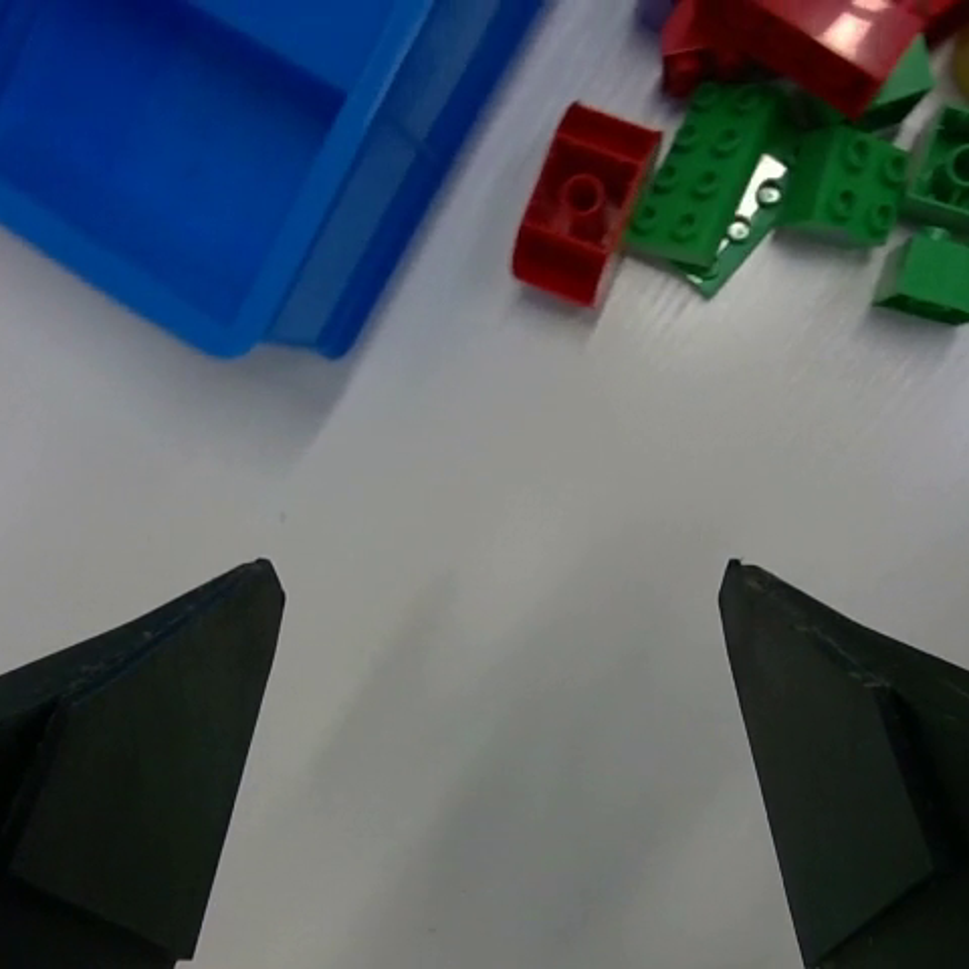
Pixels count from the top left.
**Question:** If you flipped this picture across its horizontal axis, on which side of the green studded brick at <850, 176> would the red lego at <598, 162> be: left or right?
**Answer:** Left.

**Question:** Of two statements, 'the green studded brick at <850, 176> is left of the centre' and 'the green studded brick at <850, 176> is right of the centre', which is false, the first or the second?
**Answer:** The first.

